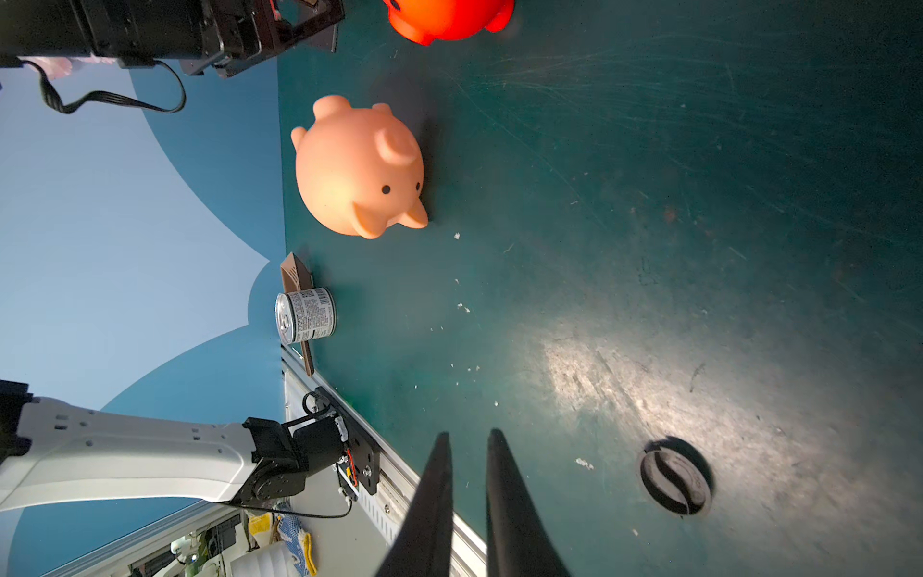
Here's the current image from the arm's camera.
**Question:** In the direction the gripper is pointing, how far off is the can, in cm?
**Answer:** 32.7 cm

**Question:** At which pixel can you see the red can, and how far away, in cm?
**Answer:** not visible

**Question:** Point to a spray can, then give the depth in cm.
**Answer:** not in frame

